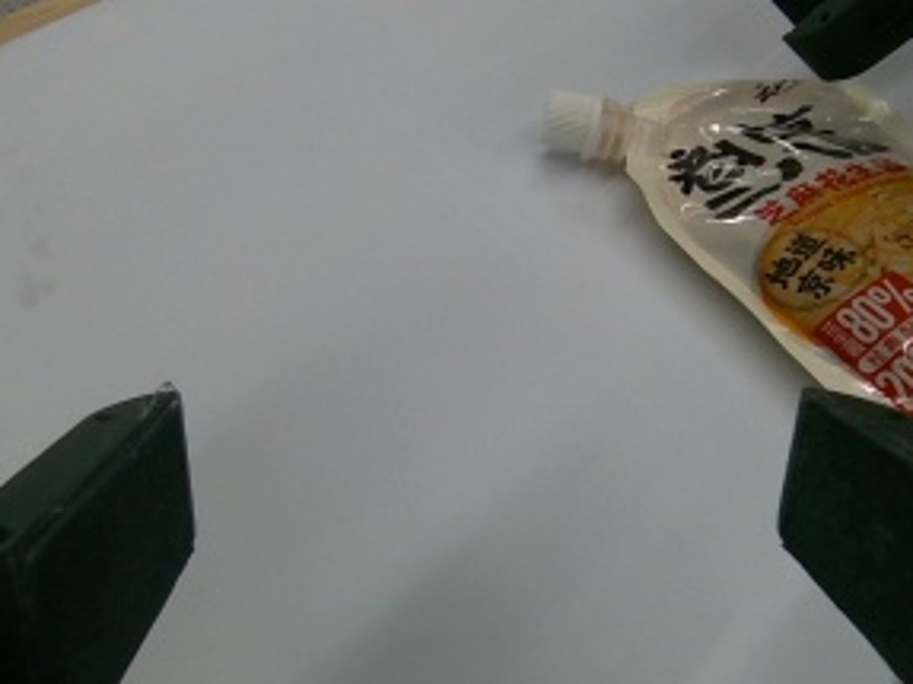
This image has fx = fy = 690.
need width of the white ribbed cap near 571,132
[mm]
17 millimeters
